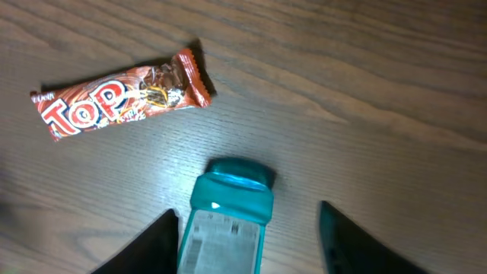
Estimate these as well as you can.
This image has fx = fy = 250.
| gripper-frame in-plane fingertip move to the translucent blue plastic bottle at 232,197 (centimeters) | 0.8 left, 6.9 down |
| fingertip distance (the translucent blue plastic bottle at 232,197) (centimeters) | 12.5 |
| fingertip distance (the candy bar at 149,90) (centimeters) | 16.2 |
